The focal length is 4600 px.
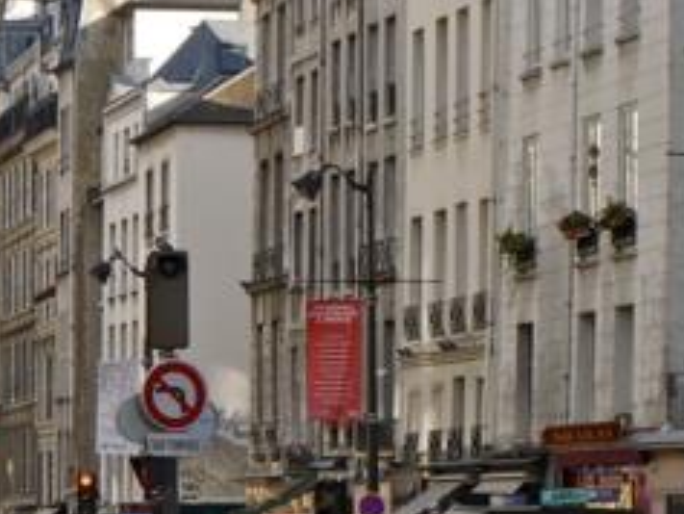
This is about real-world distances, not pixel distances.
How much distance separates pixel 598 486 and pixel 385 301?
53.2 ft

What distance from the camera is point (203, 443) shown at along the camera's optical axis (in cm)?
3853

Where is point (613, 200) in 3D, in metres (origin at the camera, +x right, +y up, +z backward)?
(3.81, 0.79, -64.50)

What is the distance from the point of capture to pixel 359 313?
219ft

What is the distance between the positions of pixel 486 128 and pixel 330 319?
7.58 m

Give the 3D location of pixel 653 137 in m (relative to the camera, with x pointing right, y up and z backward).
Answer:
(4.24, 1.63, -62.54)

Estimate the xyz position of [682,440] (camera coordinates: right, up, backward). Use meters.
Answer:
(4.49, -2.42, -60.55)

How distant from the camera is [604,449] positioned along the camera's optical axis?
63.8 metres

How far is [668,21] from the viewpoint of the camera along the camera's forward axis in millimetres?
62119

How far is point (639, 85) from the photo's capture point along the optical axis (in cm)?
6340

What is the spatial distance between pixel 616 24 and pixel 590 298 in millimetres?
3974

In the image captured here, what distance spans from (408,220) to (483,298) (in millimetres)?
5862

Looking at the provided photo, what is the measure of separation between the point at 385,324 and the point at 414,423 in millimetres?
3409

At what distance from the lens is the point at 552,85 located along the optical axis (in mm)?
68491

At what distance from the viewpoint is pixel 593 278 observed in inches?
2581

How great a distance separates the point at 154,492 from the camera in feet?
133

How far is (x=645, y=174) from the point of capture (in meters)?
63.1

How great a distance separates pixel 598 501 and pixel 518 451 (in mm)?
5748
